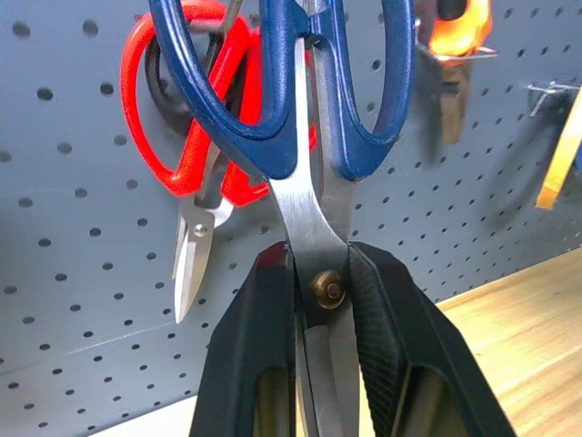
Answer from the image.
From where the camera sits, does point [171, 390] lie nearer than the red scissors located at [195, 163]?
no
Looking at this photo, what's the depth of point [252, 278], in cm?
roughly 7.8 cm
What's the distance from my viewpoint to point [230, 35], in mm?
roughly 138 mm
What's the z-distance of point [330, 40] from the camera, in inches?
roughly 3.8 in
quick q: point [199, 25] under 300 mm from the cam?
yes
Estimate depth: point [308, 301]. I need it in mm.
roughly 93 mm
